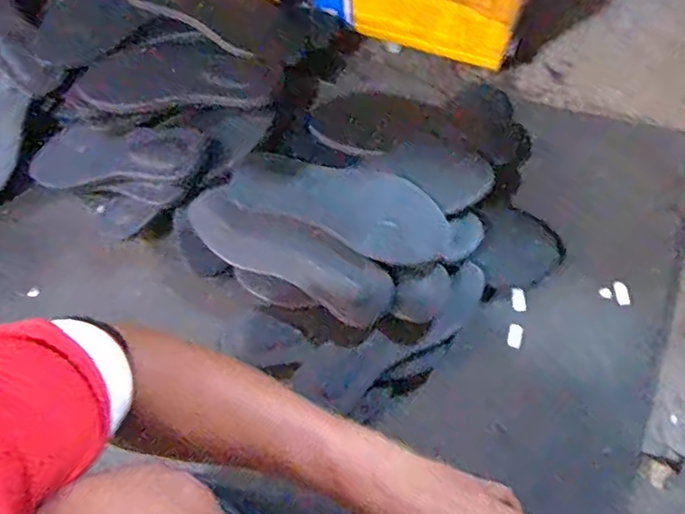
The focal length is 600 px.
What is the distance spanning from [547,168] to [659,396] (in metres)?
0.29

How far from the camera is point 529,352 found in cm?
69.1

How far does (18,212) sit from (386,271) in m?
0.47

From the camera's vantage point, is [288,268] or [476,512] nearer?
[476,512]

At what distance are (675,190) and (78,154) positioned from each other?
2.422 feet

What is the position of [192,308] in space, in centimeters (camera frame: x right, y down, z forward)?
(-17.8, 6.1, 71.4)

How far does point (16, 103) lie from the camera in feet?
2.52

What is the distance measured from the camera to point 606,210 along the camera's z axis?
2.382 feet

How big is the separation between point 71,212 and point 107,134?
108mm

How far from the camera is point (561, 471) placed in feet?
2.17

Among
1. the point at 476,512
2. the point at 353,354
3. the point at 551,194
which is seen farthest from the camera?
the point at 551,194

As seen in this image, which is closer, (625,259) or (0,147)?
(625,259)

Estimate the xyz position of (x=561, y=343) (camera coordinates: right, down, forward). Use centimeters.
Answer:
(25.0, 9.8, 69.3)

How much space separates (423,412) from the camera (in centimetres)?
67.4

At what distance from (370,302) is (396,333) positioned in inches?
1.74

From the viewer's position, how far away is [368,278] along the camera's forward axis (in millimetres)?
673

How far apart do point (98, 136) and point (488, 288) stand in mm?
504

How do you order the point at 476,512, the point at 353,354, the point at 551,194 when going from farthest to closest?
the point at 551,194
the point at 353,354
the point at 476,512

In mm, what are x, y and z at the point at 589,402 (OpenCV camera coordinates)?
(274, 161, 677)

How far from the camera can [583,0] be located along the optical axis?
82.0cm

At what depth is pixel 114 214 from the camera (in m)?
0.73

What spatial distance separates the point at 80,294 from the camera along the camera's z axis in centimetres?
73.9
